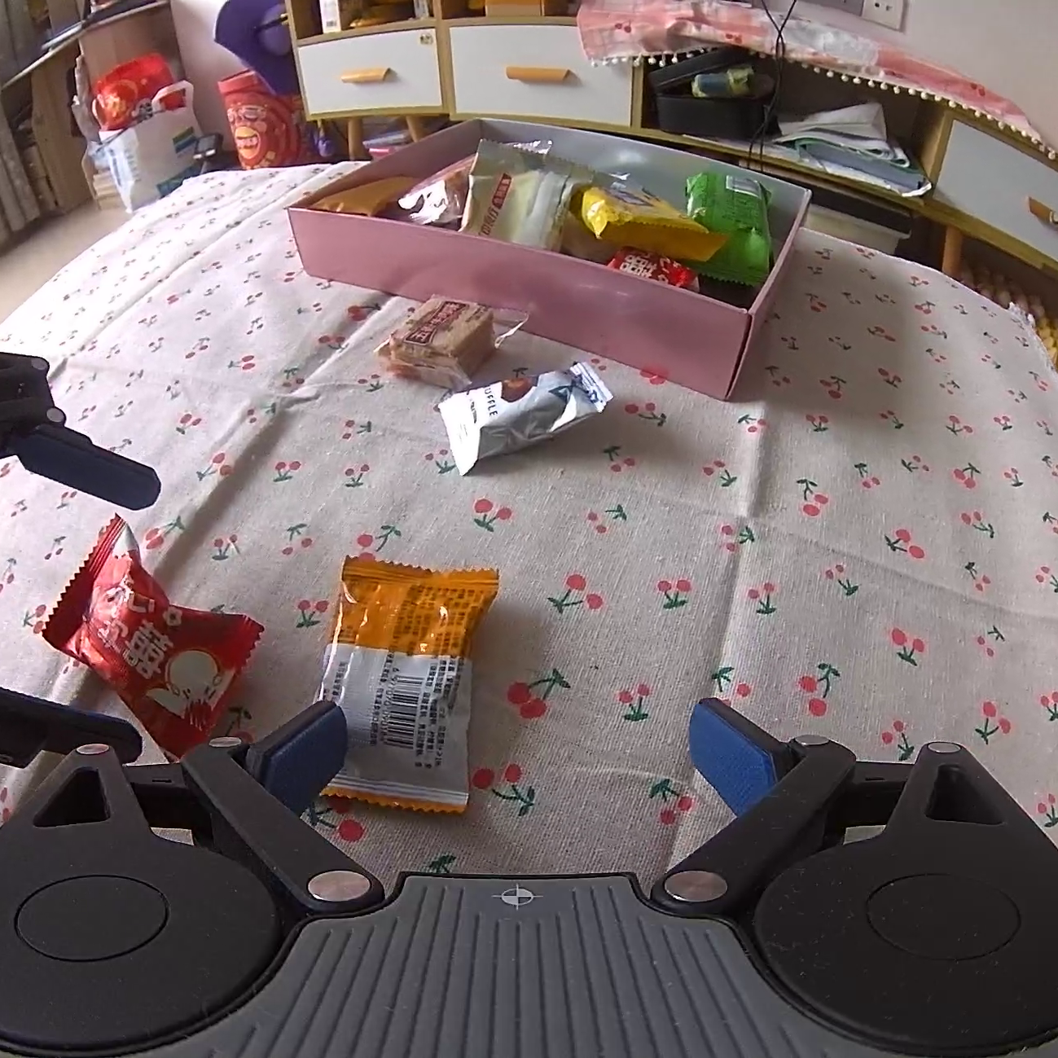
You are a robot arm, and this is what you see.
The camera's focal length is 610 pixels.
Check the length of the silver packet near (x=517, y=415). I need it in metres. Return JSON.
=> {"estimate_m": 0.062}
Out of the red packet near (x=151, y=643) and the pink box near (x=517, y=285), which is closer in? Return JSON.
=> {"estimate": "red packet"}
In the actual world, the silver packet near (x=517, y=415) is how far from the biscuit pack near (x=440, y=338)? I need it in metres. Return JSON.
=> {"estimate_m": 0.055}
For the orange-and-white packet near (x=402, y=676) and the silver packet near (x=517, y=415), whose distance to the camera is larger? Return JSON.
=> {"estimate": "silver packet"}
